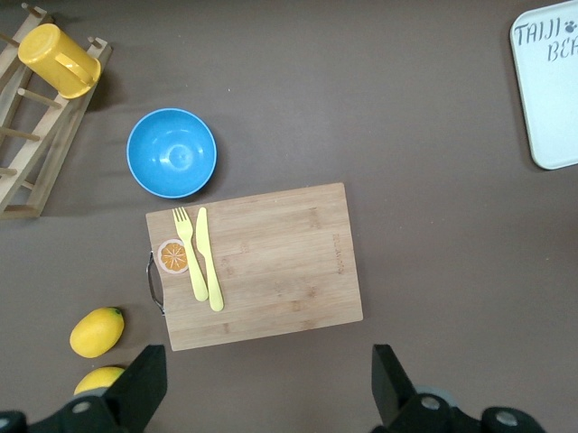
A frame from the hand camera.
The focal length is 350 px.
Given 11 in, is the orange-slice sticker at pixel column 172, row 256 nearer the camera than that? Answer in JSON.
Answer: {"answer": false}
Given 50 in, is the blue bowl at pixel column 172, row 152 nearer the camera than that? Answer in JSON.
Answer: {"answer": true}
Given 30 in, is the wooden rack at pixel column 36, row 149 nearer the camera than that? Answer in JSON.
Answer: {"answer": true}
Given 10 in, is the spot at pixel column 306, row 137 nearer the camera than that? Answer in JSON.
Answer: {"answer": false}
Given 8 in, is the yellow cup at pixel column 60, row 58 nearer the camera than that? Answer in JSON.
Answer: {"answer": false}
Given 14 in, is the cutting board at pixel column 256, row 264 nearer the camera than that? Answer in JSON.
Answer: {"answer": false}
